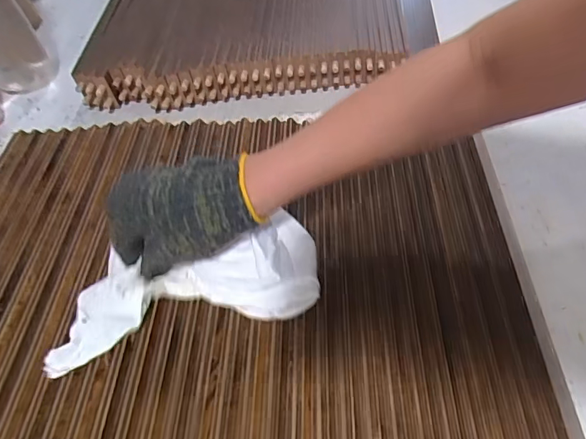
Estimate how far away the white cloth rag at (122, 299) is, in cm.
37.8
